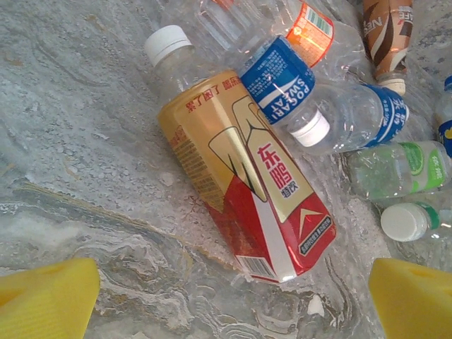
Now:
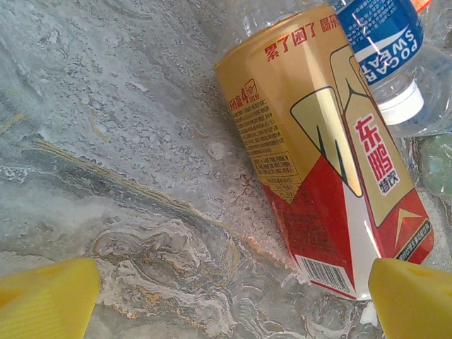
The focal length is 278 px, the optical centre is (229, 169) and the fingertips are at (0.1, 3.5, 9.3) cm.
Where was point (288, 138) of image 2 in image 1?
[209, 165]
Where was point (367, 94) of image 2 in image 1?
[266, 128]
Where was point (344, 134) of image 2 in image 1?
[248, 158]
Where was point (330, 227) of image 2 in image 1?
[249, 227]
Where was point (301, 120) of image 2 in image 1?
[217, 151]
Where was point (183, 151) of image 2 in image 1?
[140, 181]
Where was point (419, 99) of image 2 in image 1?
[325, 124]
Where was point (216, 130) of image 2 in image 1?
[165, 163]
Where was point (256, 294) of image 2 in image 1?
[209, 292]
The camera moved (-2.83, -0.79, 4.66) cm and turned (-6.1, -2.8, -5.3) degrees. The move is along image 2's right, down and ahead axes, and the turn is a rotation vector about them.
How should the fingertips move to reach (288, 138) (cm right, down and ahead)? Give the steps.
In image 1: (209, 165)
Lens distortion: small
Without the rotation = (209, 165) rotated by (6.1, 2.8, 5.3) degrees = (224, 134)
Disparity in x = 224 - 288 = -64 px
Pixels from centre = 224 - 229 = -5 px
Depth = (focal length * move right - pixels from centre * move ahead) / disparity = (278 * (-2.83) - (-5) * 4.66) / (-64) = (-786.74 - (-23.3)) / (-64) = -763.44 / (-64) = 11.9 cm
Right of the camera = (x - centre x) * depth / focal length = (288 - 229) * 11.9 / 278 = 2.5 cm
Down from the camera = (y - centre y) * depth / focal length = (138 - 169) * 11.9 / 278 = -1.3 cm
Offset = (right, down, depth) - fingertips = (2.5, -1.3, 11.9) - (0.1, 3.5, 9.3) = (2.4, -4.8, 2.6) cm
Between the fingers? no
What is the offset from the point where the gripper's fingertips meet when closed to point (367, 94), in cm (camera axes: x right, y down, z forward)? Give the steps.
In image 1: (266, 128)
Lens distortion: small
Without the rotation = (266, 128) rotated by (6.1, 2.8, 5.3) degrees = (286, 101)
Disparity in x = 286 - 367 = -81 px
Pixels from centre = 286 - 229 = 57 px
Depth = (focal length * move right - pixels from centre * move ahead) / disparity = (278 * (-2.83) - 57 * 4.66) / (-81) = (-786.74 - 265.62) / (-81) = -1052.36 / (-81) = 13.0 cm
Right of the camera = (x - centre x) * depth / focal length = (367 - 229) * 13.0 / 278 = 6.5 cm
Down from the camera = (y - centre y) * depth / focal length = (94 - 169) * 13.0 / 278 = -3.5 cm
Offset = (right, down, depth) - fingertips = (6.5, -3.5, 13.0) - (0.1, 3.5, 9.3) = (6.4, -7.0, 3.7) cm
Between the fingers? no
